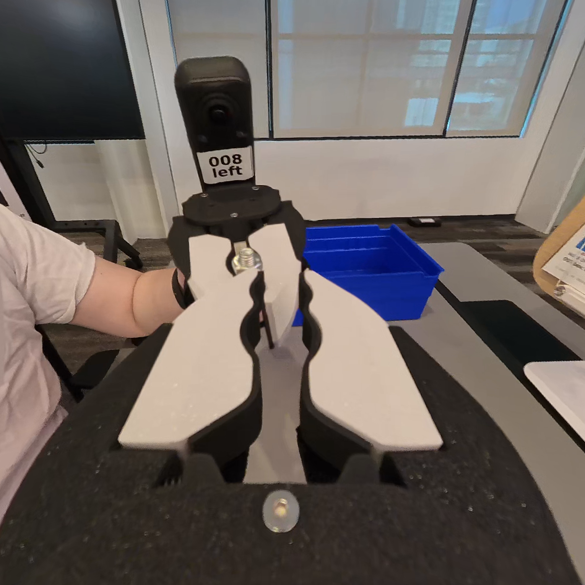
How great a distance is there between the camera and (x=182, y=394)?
71 mm

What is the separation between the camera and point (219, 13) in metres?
2.260

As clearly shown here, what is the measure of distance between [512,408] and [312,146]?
8.943ft

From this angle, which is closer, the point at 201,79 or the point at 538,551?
the point at 538,551

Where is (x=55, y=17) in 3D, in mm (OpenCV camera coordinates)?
(-915, -1055, 1168)

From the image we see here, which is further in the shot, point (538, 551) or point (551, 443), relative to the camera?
point (551, 443)

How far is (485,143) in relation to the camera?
9.367 feet

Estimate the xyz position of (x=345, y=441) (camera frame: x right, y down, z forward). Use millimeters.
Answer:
(11, 32, 66)

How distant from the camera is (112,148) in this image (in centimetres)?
234.2

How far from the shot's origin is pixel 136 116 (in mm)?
1372

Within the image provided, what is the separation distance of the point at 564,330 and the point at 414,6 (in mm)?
2919

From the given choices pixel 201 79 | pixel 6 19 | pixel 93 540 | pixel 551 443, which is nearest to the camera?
pixel 93 540

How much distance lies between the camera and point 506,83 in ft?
8.820

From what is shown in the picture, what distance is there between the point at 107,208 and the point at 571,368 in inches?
126.64

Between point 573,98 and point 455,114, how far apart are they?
2.881 ft

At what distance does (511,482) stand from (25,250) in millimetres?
466

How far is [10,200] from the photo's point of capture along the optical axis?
2.083 feet

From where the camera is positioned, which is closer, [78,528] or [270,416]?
[78,528]

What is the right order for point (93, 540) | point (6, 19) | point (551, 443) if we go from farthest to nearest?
1. point (6, 19)
2. point (551, 443)
3. point (93, 540)

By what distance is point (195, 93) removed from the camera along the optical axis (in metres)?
0.179

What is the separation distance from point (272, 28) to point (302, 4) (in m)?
0.260

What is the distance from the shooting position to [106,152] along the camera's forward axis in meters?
2.305

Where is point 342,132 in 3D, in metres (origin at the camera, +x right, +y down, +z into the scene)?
(0.428, -1.409, 2.754)
